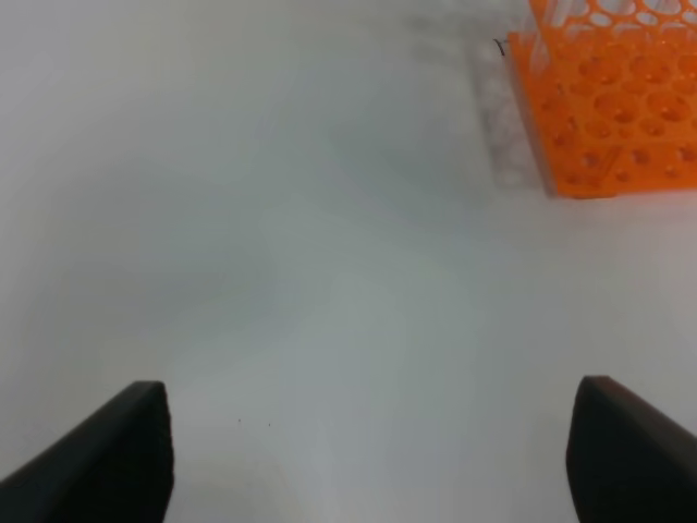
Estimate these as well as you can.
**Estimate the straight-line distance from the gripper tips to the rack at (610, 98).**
From the fingertips, the distance to the rack at (610, 98) comes to 0.402 m.

